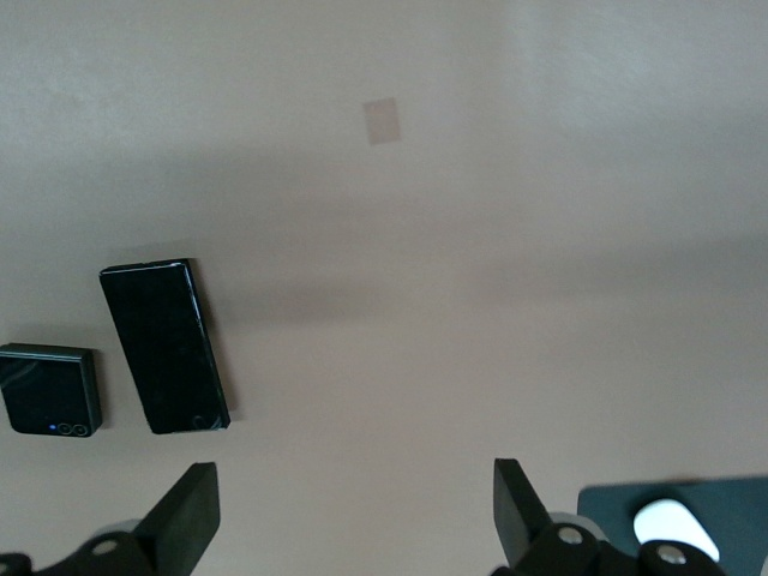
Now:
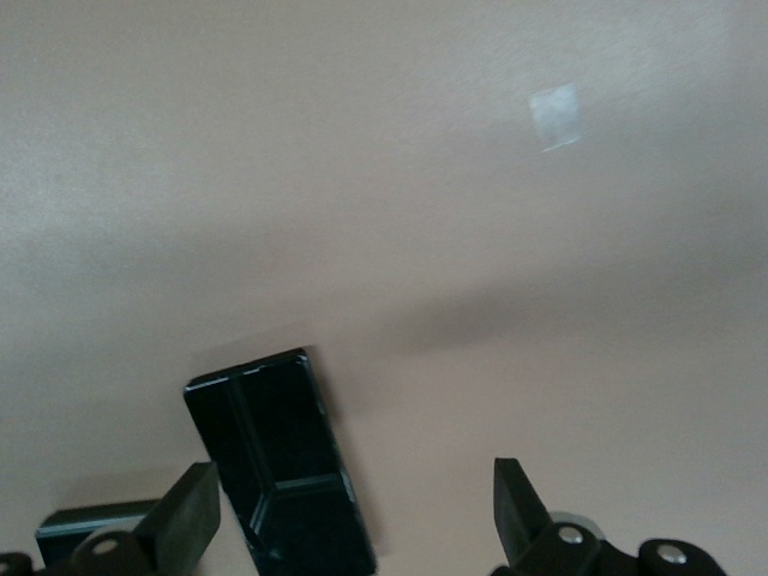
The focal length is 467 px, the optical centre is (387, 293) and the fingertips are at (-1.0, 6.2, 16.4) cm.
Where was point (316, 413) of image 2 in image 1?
[190, 305]
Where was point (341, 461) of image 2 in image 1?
[206, 343]
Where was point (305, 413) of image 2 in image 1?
[182, 304]
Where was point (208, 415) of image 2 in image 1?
[115, 294]
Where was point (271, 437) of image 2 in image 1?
[158, 317]
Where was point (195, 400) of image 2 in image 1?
[106, 281]
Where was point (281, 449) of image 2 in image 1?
[162, 326]
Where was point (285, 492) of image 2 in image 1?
[164, 358]
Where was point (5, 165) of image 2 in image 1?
out of view
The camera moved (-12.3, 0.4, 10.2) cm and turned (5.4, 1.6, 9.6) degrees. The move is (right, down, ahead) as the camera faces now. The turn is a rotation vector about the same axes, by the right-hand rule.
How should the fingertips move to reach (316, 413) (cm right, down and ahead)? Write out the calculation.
Same point in image 1: (190, 305)
Lens distortion: small
With the camera's turn undone = (190, 305) rotated by (-5.4, -1.6, -9.6) degrees = (181, 384)
Parallax in x = 181 - 316 = -135 px
Pixels from centre = 181 - 387 = -206 px
Depth = (focal length * move right - pixels from centre * move ahead) / parallax = (467 * (-12.3) - (-206) * 10.2) / (-135) = (-5744.1 - (-2101.2)) / (-135) = -3642.9 / (-135) = 27.0 cm
Right of the camera = (x - centre x) * depth / focal length = (316 - 387) * 27.0 / 467 = -4.1 cm
Down from the camera = (y - centre y) * depth / focal length = (413 - 293) * 27.0 / 467 = 6.9 cm
From the fingertips = (right, down, depth) - fingertips = (-4.1, 6.9, 27.0) - (-1.0, 6.2, 16.4) = (-3.1, 0.7, 10.6) cm
Would the fingertips close on that exact spot? no
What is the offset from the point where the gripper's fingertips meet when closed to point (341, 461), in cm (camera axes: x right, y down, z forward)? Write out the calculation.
Same point in image 1: (206, 343)
Lens distortion: small
With the camera's turn undone = (206, 343) rotated by (-5.4, -1.6, -9.6) degrees = (202, 420)
Parallax in x = 202 - 341 = -139 px
Pixels from centre = 202 - 387 = -185 px
Depth = (focal length * move right - pixels from centre * move ahead) / parallax = (467 * (-12.3) - (-185) * 10.2) / (-139) = (-5744.1 - (-1887)) / (-139) = -3857.1 / (-139) = 27.7 cm
Right of the camera = (x - centre x) * depth / focal length = (341 - 387) * 27.7 / 467 = -2.7 cm
Down from the camera = (y - centre y) * depth / focal length = (461 - 293) * 27.7 / 467 = 10.0 cm
From the fingertips = (right, down, depth) - fingertips = (-2.7, 10.0, 27.7) - (-1.0, 6.2, 16.4) = (-1.7, 3.8, 11.3) cm
Would the fingertips close on that exact spot? no
